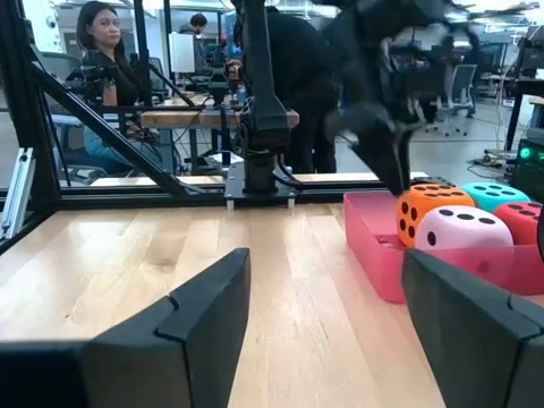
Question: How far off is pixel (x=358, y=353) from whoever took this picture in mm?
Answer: 323 millimeters.

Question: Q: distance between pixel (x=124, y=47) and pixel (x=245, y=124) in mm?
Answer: 1605 millimeters.

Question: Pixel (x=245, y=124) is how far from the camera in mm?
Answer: 617 millimeters.

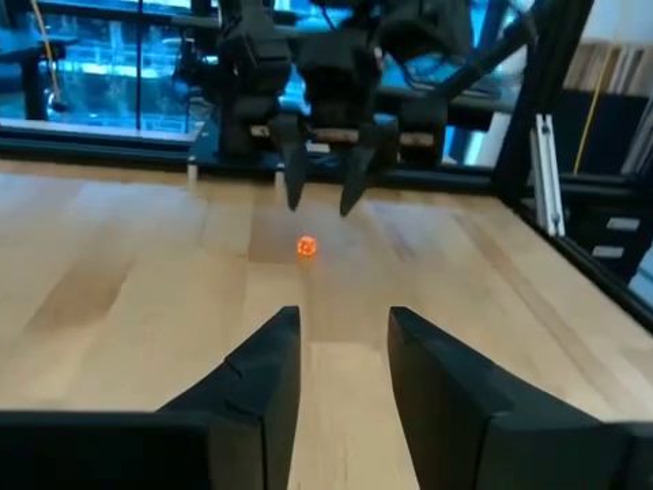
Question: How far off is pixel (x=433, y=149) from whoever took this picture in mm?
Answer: 394 millimeters.

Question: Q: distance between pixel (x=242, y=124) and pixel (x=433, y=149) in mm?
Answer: 180 millimeters.

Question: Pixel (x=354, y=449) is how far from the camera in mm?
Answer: 240 millimeters.

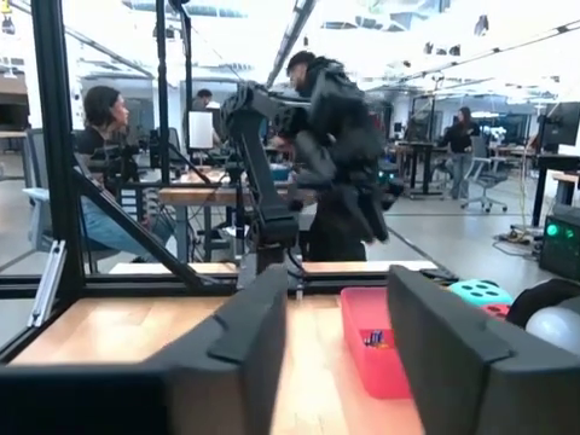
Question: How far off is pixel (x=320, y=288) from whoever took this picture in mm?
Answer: 753 millimeters.

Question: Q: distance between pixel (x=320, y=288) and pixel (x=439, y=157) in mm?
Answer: 5312 millimeters.

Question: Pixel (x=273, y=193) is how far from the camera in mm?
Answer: 733 millimeters.

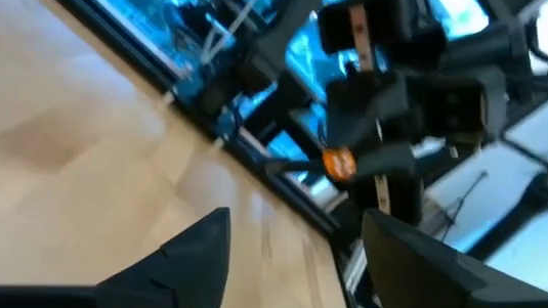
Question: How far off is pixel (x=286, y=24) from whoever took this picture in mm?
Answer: 520 millimeters.

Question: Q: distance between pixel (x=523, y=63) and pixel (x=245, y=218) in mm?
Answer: 364 millimeters.

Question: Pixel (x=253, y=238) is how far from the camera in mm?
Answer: 455 millimeters.

